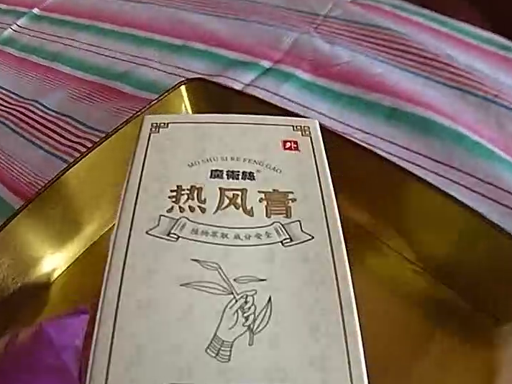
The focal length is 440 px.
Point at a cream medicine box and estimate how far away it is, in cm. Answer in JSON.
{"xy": [226, 382], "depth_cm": 7.5}
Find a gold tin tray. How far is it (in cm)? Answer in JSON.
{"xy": [437, 276], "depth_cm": 18.6}
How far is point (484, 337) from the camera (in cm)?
17.0
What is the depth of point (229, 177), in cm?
10.5
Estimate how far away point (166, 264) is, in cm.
9.0
